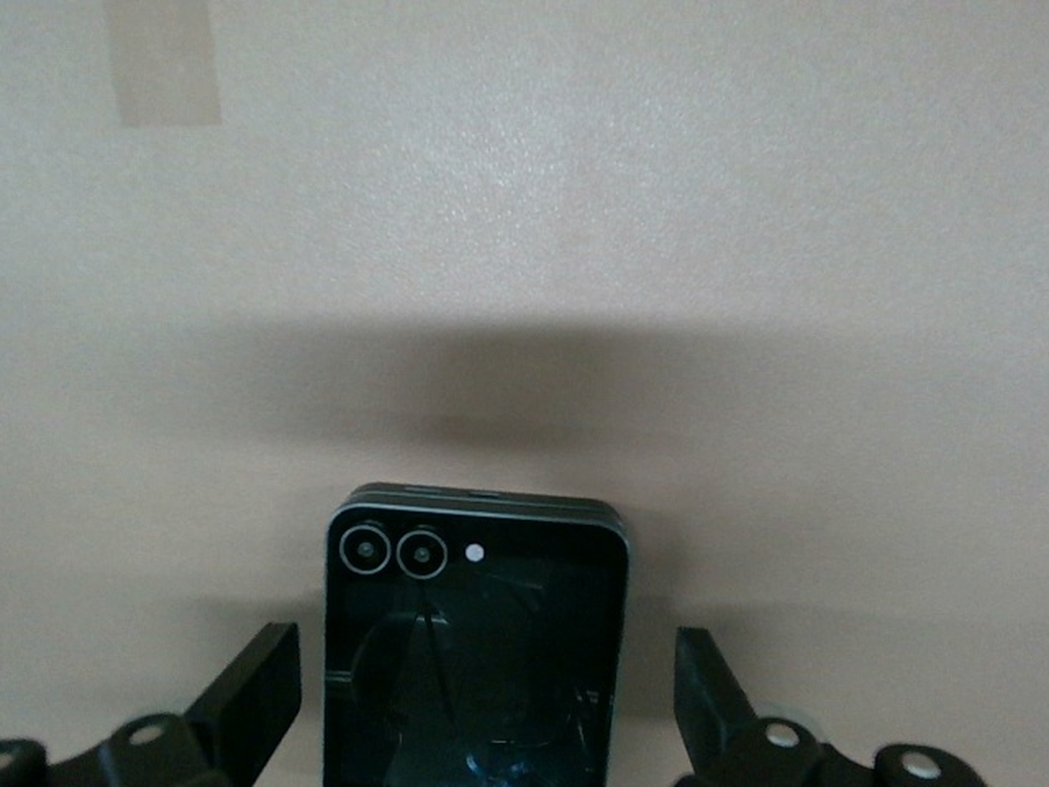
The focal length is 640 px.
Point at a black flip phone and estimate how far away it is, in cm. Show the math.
Position in the image: (476, 602)
Edge pixels: (324, 634), (619, 640)
Apparent size = √((619 − 324)² + (640 − 634)²) = 295 px
True size ≈ 6.7 cm
Depth = focal length × true size / apparent size = 640 × 6.7 / 295 = 14.5 cm
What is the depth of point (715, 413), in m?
0.154
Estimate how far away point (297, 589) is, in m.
0.164
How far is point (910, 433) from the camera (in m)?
0.154
